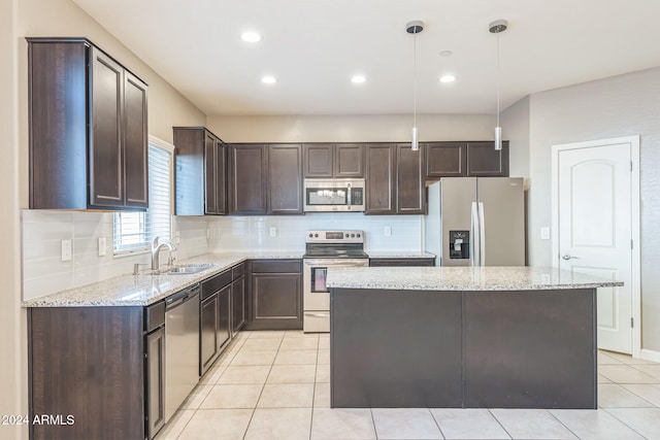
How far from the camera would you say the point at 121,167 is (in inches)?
84.4

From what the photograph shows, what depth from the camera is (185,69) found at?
324cm

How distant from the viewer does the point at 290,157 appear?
443cm

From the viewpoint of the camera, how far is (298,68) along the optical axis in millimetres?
3232

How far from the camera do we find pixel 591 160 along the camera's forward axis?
3.55 meters

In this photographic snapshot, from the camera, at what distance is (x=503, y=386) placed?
7.94ft

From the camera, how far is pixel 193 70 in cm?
326

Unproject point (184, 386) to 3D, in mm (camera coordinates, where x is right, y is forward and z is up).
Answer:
(-1022, 2428, -1170)

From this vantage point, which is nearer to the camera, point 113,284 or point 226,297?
point 113,284

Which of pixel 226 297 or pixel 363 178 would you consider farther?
pixel 363 178

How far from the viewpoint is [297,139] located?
4695mm

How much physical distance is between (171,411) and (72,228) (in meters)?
1.33

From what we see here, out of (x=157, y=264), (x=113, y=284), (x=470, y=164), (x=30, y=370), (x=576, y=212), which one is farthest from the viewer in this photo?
(x=470, y=164)

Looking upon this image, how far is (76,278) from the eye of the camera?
2217 millimetres

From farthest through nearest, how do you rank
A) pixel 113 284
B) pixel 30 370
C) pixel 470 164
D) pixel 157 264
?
1. pixel 470 164
2. pixel 157 264
3. pixel 113 284
4. pixel 30 370

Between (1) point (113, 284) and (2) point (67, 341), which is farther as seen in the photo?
(1) point (113, 284)

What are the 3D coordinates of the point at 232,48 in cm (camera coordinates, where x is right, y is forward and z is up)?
(-80, 285, 141)

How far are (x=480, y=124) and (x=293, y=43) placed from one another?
9.80 ft

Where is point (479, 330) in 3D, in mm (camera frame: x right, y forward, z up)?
(1039, 2418, -770)

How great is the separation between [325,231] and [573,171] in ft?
9.47

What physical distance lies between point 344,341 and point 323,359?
1055 millimetres

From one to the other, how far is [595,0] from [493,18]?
0.60 meters

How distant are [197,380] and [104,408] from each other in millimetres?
849
